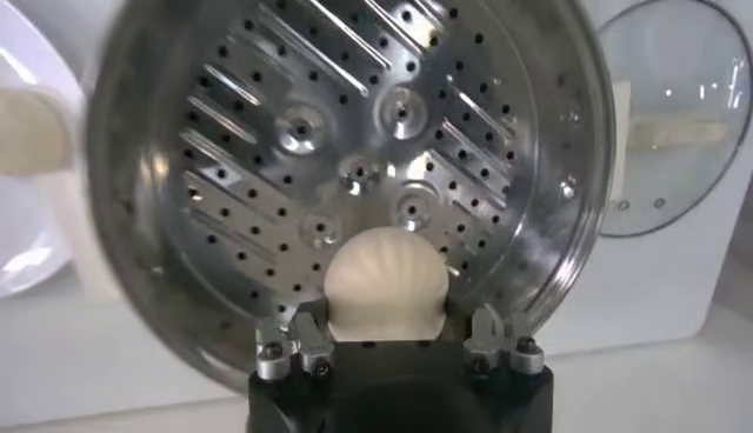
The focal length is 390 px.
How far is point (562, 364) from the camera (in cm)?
55.6
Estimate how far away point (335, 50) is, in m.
0.232
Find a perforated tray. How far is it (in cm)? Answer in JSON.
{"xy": [353, 153], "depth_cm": 25.6}
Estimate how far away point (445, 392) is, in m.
0.138
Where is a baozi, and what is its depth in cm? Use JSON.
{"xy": [386, 286], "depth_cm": 21.5}
